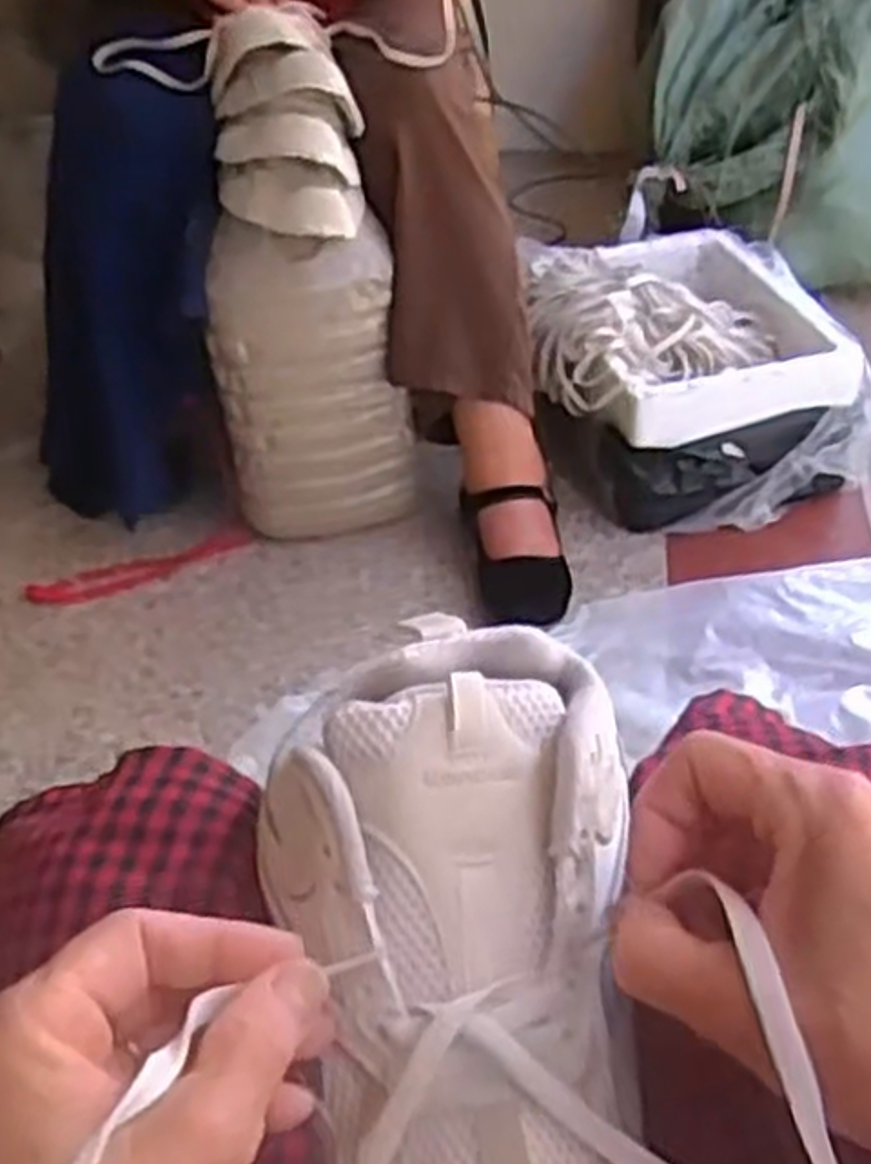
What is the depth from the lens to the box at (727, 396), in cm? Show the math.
Edges: (601, 400), (856, 398)
True size across the line of sight ≈ 26.6 cm
Size in pixels = √((856 - 601)² + (400 - 398)²) = 255 px
Focal length ≈ 1270 px
Depth = focal length · true size / size in pixels = 1270 · 26.6 / 255 = 132.5 cm
